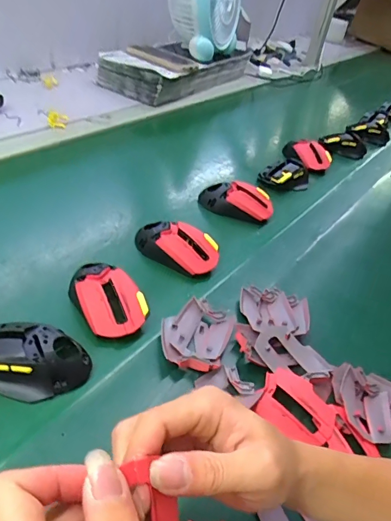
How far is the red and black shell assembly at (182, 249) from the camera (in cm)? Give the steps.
Edges: (139, 228), (217, 265)
True size ≈ 11.4 cm
Size in pixels = √((217 − 139)² + (265 − 228)²) = 86 px
Focal length ≈ 420 px
Depth = focal length × true size ÷ size in pixels = 420 × 11.4 ÷ 86 = 55.7 cm
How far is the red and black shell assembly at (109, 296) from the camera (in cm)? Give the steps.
Edges: (85, 264), (132, 334)
True size ≈ 9.5 cm
Size in pixels = √((132 − 85)² + (334 − 264)²) = 84 px
Depth = focal length × true size ÷ size in pixels = 420 × 9.5 ÷ 84 = 47.5 cm
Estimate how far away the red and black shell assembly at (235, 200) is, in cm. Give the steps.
Edges: (199, 193), (273, 211)
True size ≈ 12.3 cm
Size in pixels = √((273 − 199)² + (211 − 193)²) = 76 px
Depth = focal length × true size ÷ size in pixels = 420 × 12.3 ÷ 76 = 68.0 cm
